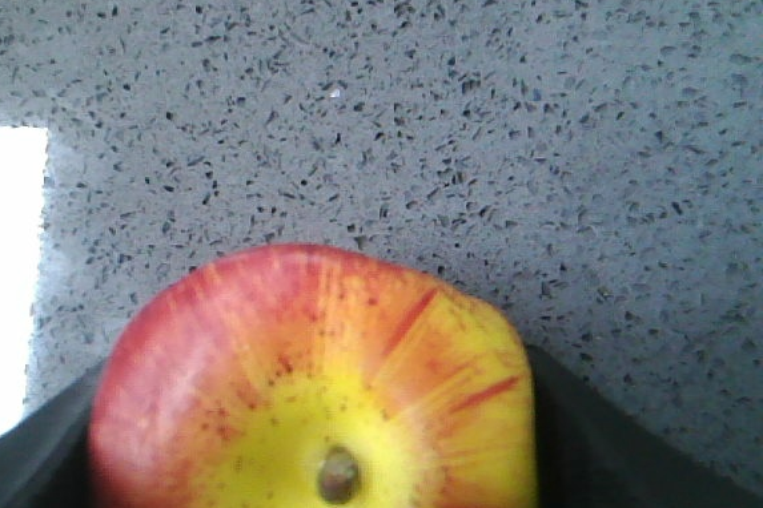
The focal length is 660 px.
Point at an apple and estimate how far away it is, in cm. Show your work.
Location: (312, 406)
Opposite edges: (93, 405), (531, 405)
Apparent span = 531 - 93 = 438 px
Physical span ~ 5.8 cm
Depth = focal length * physical span / apparent span = 660 * 5.8 / 438 = 8.7 cm
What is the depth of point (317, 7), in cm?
16.6
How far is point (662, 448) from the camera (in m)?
0.082
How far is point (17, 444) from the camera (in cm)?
8.5
